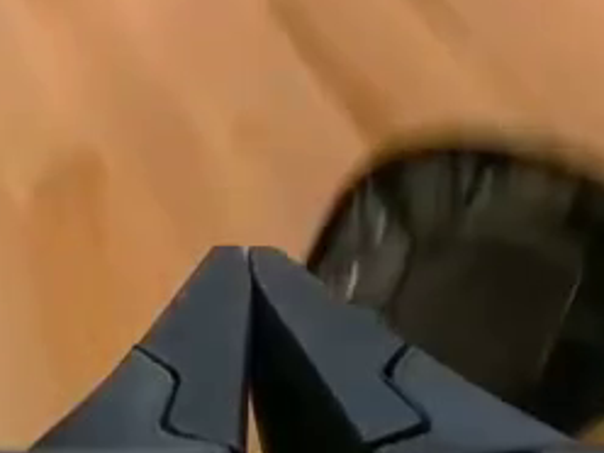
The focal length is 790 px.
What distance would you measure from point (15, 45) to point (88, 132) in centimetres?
7.0

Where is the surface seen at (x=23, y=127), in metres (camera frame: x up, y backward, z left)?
(0.042, -0.327, 0.120)

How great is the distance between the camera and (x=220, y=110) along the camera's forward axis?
29.5cm

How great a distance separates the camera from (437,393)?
2.79 inches

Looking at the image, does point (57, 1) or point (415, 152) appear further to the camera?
point (57, 1)

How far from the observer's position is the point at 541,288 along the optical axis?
9.25 inches

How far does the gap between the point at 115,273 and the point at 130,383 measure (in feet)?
0.743

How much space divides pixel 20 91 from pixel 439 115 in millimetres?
183

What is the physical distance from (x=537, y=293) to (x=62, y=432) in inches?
7.60

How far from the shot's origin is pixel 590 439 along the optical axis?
22.4cm

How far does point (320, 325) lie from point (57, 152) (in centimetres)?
25.8

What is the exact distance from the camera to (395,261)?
0.822 ft

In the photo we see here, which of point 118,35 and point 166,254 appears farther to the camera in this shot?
point 118,35

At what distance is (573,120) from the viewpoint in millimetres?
252

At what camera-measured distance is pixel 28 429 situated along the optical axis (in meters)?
0.280

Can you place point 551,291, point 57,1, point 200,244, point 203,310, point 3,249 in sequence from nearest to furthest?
point 203,310
point 551,291
point 200,244
point 3,249
point 57,1

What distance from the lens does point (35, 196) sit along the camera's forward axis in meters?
0.313

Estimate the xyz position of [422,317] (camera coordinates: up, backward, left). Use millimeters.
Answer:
(-26, -243, -34)

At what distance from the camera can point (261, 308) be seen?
0.090 m

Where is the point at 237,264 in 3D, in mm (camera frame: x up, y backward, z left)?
(-5, -100, 8)

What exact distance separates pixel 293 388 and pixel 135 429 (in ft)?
0.082

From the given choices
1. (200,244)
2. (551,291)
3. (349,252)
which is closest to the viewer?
(551,291)

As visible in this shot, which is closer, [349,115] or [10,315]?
[349,115]
